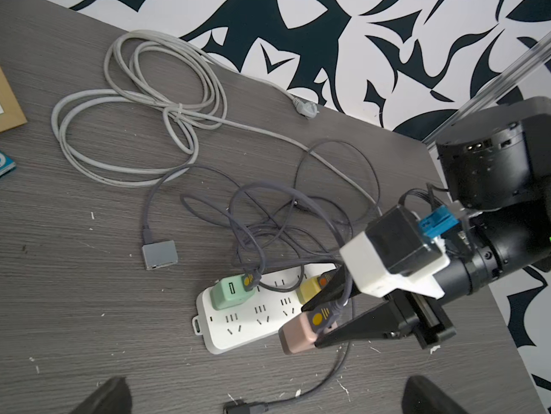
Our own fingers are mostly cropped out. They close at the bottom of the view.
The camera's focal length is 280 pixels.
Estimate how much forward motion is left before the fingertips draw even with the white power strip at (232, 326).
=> 0.199 m.
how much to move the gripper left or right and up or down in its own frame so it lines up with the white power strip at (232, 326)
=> 0.035 m to the left; 0.163 m down.
